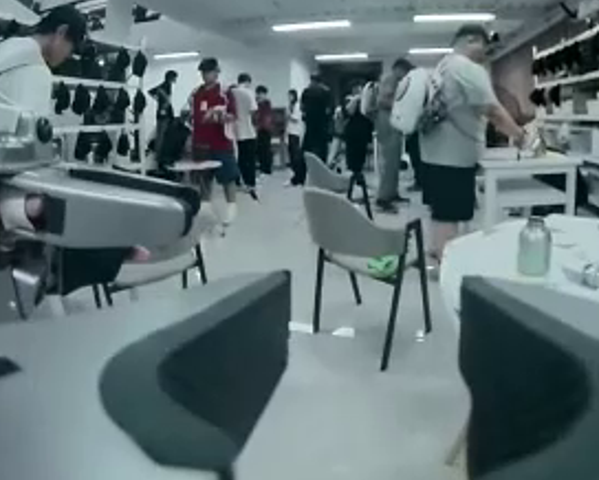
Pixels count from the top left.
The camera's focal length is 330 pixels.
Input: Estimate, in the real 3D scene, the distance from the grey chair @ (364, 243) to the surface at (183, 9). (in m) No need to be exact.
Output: Around 4.4 meters
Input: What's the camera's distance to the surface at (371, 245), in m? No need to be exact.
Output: Around 1.3 meters
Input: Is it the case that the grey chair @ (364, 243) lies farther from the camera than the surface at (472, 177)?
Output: No
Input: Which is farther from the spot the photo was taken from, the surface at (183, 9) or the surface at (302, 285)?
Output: The surface at (183, 9)
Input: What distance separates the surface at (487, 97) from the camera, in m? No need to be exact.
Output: Around 1.5 meters
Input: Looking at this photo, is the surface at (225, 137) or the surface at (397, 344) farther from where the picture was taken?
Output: The surface at (225, 137)
